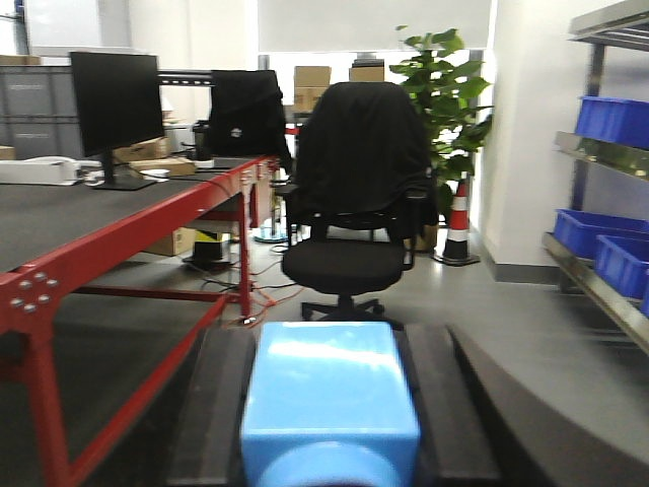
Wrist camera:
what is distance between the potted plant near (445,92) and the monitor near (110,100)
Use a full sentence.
The vector from the potted plant near (445,92) to the monitor near (110,100) has a length of 2146 millimeters.
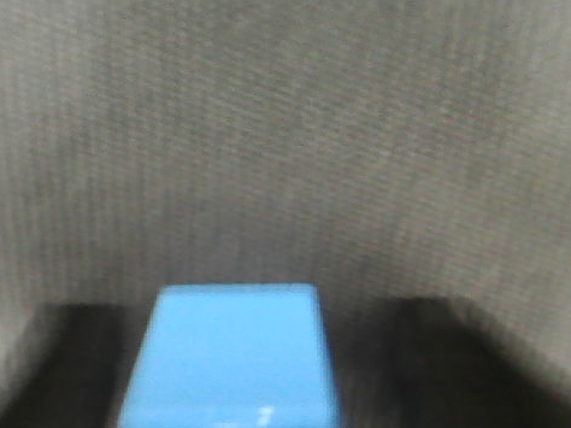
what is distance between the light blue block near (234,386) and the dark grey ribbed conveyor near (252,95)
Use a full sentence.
The vector from the light blue block near (234,386) to the dark grey ribbed conveyor near (252,95) has a length of 49 millimeters.
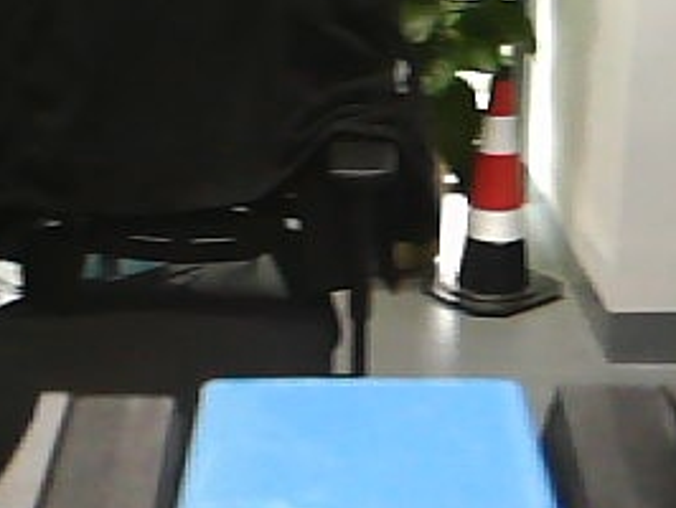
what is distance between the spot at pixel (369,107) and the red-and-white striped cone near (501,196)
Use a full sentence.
The vector from the spot at pixel (369,107) to the red-and-white striped cone near (501,196) has a length of 1185 millimeters.
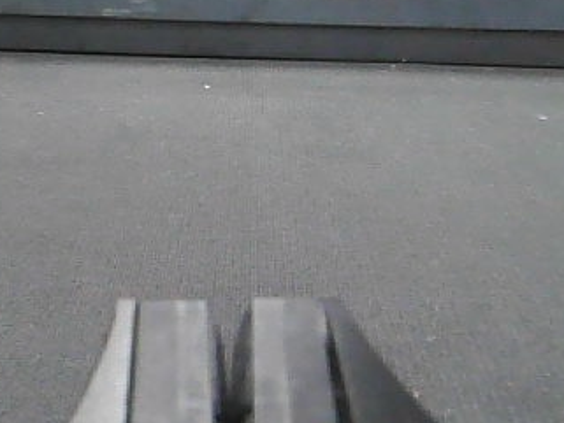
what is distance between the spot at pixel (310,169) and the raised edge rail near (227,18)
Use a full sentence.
The vector from the spot at pixel (310,169) to the raised edge rail near (227,18) has a length of 321 millimeters.
